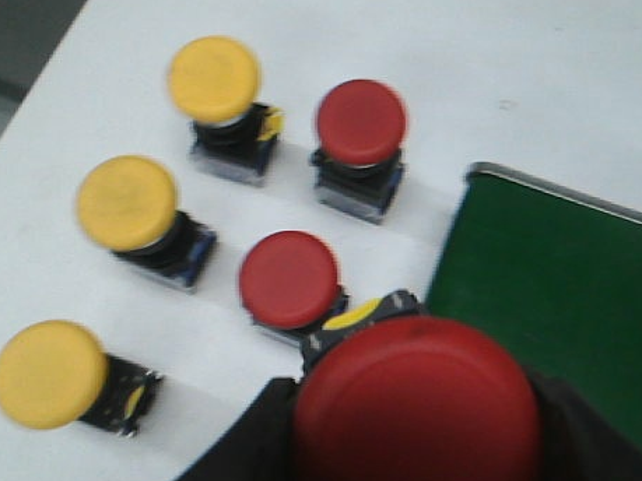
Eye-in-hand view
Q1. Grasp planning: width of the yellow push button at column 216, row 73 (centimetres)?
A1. 4 cm

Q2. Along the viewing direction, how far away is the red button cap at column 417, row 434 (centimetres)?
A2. 10 cm

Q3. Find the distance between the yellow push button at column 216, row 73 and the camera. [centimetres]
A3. 28 cm

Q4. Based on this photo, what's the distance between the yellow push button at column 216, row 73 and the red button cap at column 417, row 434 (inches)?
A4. 9 in

